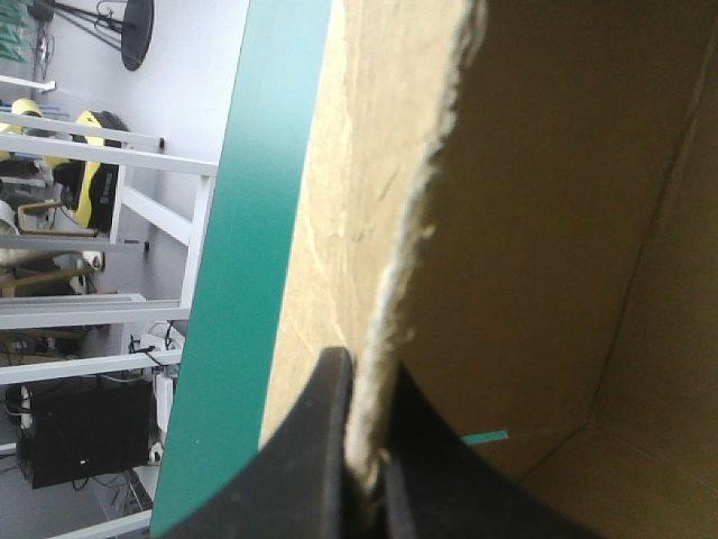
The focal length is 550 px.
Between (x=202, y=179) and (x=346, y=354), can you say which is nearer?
(x=346, y=354)

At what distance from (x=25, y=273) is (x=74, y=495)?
1292 mm

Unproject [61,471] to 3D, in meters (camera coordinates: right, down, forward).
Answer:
(-1.046, 0.819, 2.000)

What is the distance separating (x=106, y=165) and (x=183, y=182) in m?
0.749

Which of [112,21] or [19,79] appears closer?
[112,21]

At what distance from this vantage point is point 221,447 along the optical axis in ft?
1.714

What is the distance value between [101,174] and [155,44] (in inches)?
29.33

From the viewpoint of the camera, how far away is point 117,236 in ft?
9.404

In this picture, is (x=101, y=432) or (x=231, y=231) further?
(x=101, y=432)

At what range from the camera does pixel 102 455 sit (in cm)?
208.4

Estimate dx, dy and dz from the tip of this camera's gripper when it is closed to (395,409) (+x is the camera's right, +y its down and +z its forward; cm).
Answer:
(0.5, -0.5, -3.1)

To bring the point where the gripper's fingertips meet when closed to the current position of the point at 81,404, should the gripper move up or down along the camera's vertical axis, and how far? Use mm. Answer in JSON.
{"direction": "down", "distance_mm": 556}

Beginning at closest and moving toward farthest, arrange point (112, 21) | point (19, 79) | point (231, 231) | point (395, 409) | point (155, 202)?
point (395, 409) → point (231, 231) → point (155, 202) → point (112, 21) → point (19, 79)

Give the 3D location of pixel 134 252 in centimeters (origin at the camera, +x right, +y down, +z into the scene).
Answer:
(-113.9, 5.3, 288.3)

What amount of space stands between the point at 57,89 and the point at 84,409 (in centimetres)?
302.0

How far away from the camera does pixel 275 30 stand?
50.3cm

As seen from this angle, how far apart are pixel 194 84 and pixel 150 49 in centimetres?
60.3

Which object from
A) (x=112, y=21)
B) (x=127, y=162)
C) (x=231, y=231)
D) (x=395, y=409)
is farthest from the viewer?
(x=112, y=21)

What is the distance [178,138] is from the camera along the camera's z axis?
2.612 m

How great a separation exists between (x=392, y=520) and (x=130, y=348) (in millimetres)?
2491

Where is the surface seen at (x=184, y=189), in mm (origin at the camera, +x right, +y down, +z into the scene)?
(-751, -233, 2461)

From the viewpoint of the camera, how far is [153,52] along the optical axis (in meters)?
2.891

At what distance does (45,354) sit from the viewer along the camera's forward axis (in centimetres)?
340.5

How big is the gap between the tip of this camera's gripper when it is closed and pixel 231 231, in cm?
43.8

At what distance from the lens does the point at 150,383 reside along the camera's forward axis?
2165 millimetres

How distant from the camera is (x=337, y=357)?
109 mm

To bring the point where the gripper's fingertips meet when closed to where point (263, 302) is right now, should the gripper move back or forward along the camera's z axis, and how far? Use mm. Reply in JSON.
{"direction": "forward", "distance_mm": 366}
